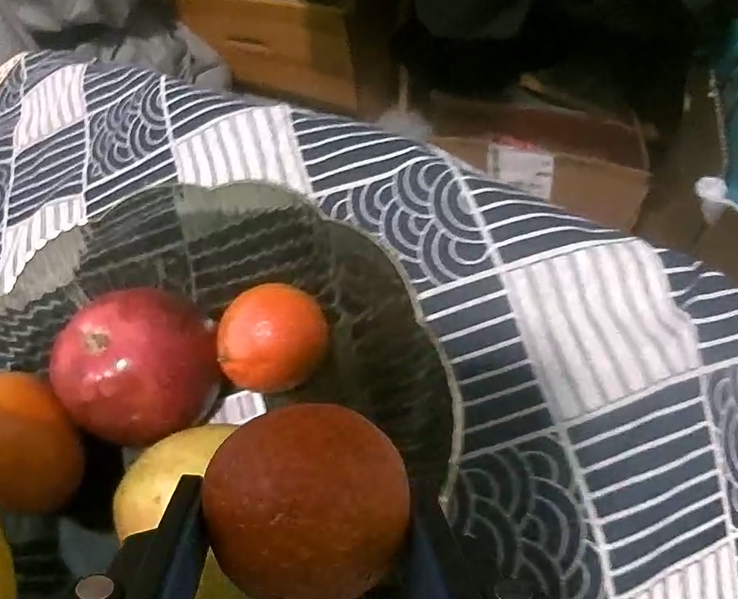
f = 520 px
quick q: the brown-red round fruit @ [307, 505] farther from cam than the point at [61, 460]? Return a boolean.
false
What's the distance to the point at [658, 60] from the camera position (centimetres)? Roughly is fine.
~44 cm
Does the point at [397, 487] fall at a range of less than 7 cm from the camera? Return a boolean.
false
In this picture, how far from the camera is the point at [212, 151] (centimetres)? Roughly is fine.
~28 cm
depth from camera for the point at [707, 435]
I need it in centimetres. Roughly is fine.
~18 cm
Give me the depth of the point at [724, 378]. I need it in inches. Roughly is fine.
~7 in
